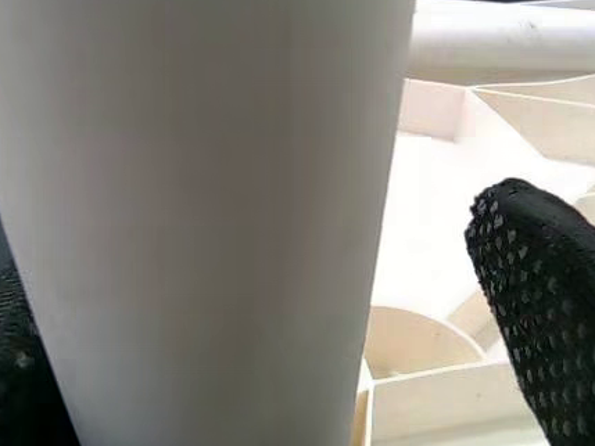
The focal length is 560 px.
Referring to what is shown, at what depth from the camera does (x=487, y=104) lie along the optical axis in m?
0.285

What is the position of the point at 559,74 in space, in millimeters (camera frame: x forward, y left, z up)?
(306, -142, 81)

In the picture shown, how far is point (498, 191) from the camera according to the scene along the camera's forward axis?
0.298 feet

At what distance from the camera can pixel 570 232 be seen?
0.078 m

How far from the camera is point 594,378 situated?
68 mm

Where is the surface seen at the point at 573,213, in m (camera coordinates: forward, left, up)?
(0.083, -0.040, 0.001)

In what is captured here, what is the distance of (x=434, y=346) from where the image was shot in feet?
0.575

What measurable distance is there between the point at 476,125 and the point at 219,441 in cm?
25.8

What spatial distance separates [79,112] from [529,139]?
27.5cm

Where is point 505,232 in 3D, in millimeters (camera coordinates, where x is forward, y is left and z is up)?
(87, -32, -1)

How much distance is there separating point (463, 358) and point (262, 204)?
0.138m

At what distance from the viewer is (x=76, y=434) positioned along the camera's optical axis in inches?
2.56

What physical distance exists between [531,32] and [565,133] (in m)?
0.062

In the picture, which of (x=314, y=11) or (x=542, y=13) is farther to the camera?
(x=542, y=13)

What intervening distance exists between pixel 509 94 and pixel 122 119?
27.6cm

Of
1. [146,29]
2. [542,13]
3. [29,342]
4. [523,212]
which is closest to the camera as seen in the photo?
[146,29]

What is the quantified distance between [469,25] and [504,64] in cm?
2.9

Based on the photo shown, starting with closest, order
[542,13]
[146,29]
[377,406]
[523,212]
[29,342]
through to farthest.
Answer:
1. [146,29]
2. [29,342]
3. [523,212]
4. [377,406]
5. [542,13]

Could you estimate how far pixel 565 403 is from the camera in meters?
0.073

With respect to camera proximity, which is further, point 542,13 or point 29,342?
point 542,13

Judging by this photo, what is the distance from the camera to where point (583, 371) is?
0.070m

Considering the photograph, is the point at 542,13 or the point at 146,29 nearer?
the point at 146,29

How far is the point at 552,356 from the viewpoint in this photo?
7.6cm
